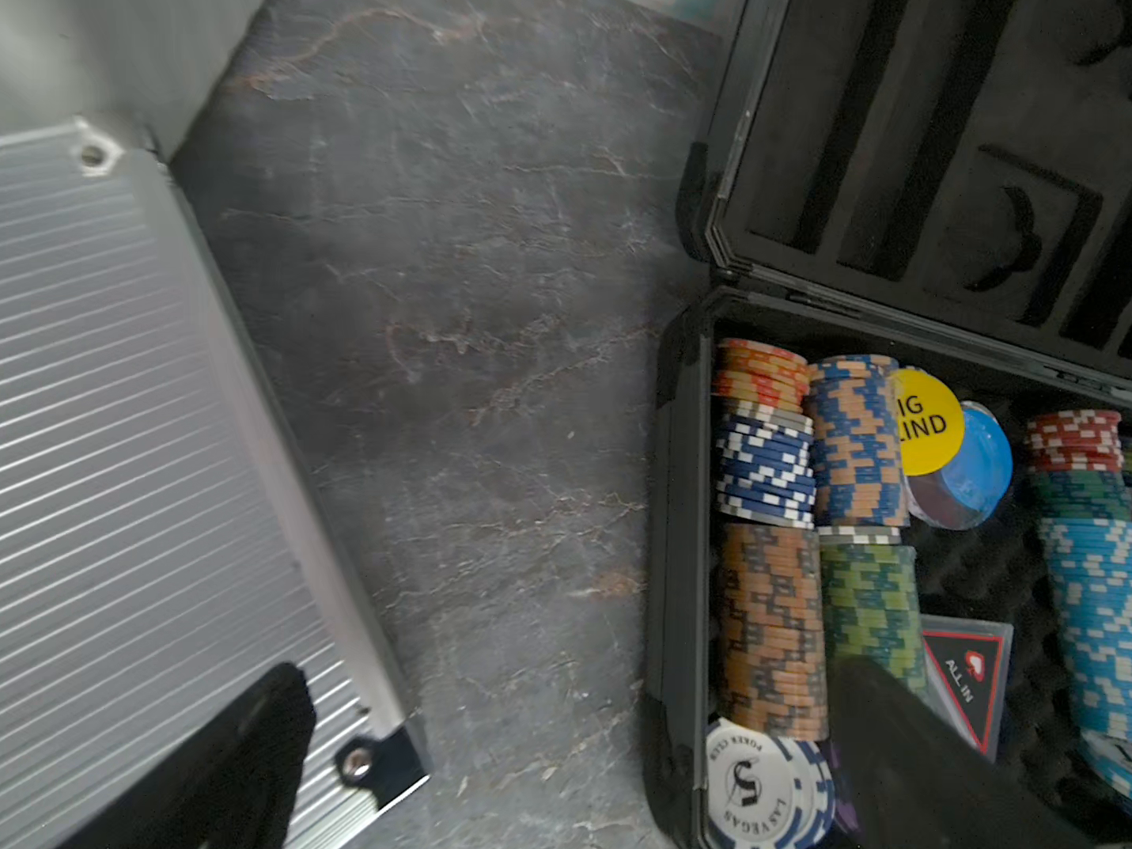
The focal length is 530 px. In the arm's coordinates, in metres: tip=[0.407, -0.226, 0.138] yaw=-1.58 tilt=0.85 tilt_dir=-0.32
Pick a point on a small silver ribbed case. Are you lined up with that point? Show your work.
Small silver ribbed case: pixel (18, 441)
Spot straight below the gripper: (463, 637)
Offset right in the picture ~ -0.122 m
Offset up in the picture ~ 0.050 m
Picture right, in the arm's axes = (cos(yaw), sin(yaw)) = (cos(-1.58), sin(-1.58)) = (-0.009, -1.000)
Picture up, in the arm's axes = (-sin(yaw), cos(yaw)) = (1.000, -0.009)
Move = offset right * picture right + offset up * picture up = -0.122 * (-0.009, -1.000) + 0.050 * (1.000, -0.009) = (0.051, 0.122) m
Target = tip + move = (0.407, -0.226) + (0.051, 0.122) = (0.458, -0.104) m
Distance to move = sqrt(0.051**2 + 0.122**2) = 0.132 m
Lined up (within 0.02 m)? 0.132 >= 0.02, so no
